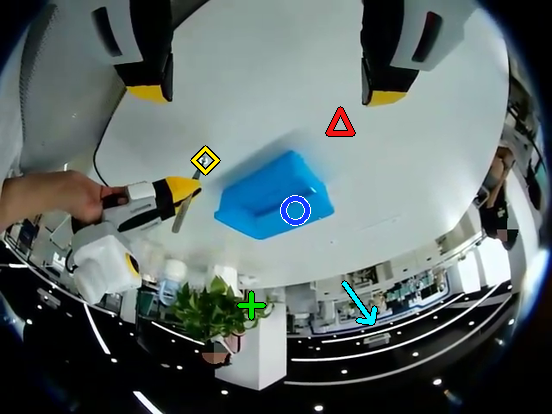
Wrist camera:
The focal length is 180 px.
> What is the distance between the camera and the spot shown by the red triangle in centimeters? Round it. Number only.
22
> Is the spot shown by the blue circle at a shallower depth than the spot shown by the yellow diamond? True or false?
False
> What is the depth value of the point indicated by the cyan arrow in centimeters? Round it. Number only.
352
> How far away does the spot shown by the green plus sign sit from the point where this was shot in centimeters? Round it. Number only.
63
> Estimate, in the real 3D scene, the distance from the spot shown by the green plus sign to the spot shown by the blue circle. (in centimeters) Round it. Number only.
53
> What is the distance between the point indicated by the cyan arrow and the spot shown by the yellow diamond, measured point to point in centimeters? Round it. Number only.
592
